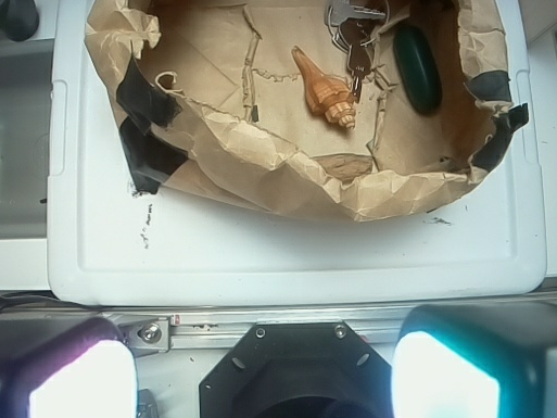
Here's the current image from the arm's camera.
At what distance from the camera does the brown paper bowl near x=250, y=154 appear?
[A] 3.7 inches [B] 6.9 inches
B
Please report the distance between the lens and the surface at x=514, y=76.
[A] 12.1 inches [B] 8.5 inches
A
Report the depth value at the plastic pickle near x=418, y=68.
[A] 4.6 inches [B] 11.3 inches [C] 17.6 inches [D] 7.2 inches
B
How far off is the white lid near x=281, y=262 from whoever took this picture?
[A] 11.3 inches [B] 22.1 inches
A
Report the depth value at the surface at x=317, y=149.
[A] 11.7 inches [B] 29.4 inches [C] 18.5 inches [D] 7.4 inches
A
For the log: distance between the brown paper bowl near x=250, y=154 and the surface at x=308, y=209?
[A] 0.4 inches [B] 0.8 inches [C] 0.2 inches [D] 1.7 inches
D
